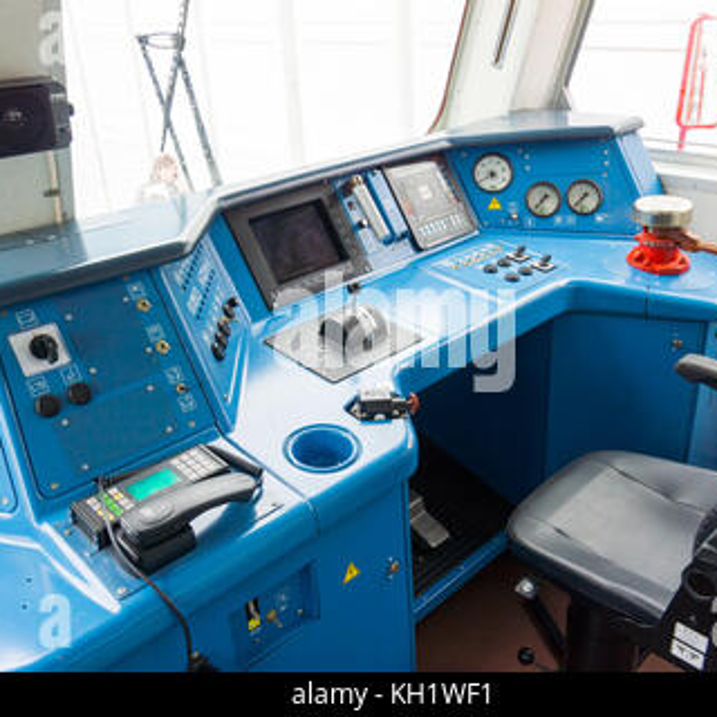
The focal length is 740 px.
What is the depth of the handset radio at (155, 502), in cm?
116.0
